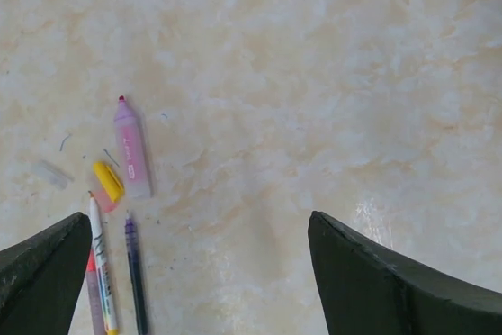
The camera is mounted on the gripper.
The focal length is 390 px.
A scan reads the image's pixels row by row starting from the bottom. Which does it reach first, the pink pen at pixel (x=126, y=120) or the white pen at pixel (x=110, y=306)?
(a) the white pen (b) the pink pen
Answer: (a) the white pen
If the next step is backing off from the lilac pen at pixel (x=131, y=237), which way, left or right in the camera image, should the gripper head?
(a) right (b) left
Answer: (a) right
Looking at a transparency of this image from the side where it reads correctly, is the white pen at pixel (x=110, y=306) to the left or right?
(a) right (b) left
Answer: (b) left
